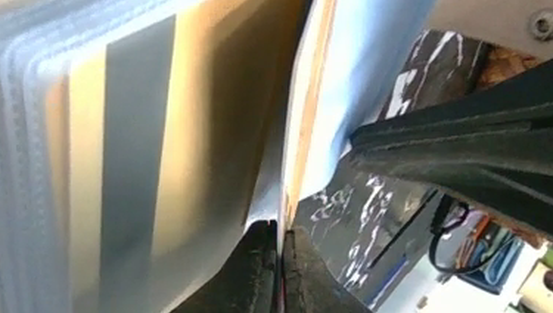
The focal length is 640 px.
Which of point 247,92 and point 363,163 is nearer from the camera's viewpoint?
point 247,92

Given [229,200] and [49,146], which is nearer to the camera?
[49,146]

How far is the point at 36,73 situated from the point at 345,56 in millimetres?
97

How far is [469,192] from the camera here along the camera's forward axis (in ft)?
0.680

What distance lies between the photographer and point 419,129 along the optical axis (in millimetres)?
184

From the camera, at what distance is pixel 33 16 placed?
7.8cm

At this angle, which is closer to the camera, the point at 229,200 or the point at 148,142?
the point at 148,142

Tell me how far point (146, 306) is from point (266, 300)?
5.2 cm

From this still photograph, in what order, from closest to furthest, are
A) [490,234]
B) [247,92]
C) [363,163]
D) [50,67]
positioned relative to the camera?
[50,67] → [247,92] → [363,163] → [490,234]

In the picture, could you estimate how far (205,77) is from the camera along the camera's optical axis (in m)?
0.115

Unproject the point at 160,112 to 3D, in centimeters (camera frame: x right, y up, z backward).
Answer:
(-2.0, 0.7, -10.9)

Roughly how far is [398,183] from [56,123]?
0.270m

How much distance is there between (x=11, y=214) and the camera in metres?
0.093

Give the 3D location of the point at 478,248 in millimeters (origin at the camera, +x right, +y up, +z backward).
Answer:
(300, -137, -942)

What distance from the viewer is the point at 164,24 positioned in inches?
3.83

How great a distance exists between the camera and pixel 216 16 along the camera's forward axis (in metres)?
0.108

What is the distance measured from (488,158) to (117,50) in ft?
0.377

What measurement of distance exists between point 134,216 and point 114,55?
0.125ft

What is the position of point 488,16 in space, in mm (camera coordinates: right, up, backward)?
(62, 40, -183)

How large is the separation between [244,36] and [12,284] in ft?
0.192

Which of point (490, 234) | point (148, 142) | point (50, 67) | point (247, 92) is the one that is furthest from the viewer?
point (490, 234)

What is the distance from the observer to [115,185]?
10.9 cm

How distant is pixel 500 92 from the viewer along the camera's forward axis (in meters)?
0.173
